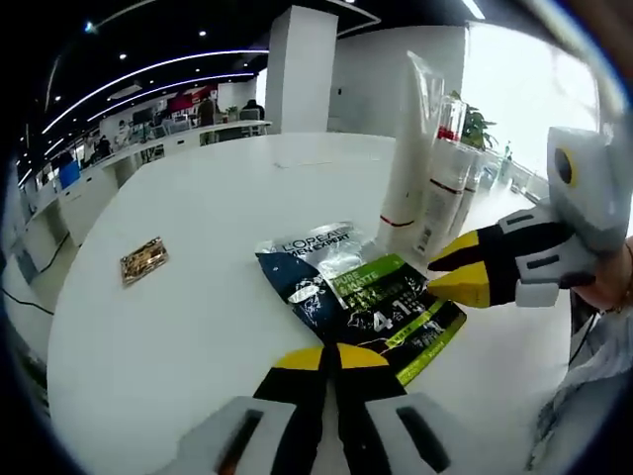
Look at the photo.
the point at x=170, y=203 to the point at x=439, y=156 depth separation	12.7 cm
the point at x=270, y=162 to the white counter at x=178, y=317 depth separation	31.6 cm
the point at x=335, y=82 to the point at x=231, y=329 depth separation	253.9 cm
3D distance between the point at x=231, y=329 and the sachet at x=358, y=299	9.1 cm
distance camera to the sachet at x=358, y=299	14.1 cm
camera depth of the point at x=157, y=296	13.4 cm
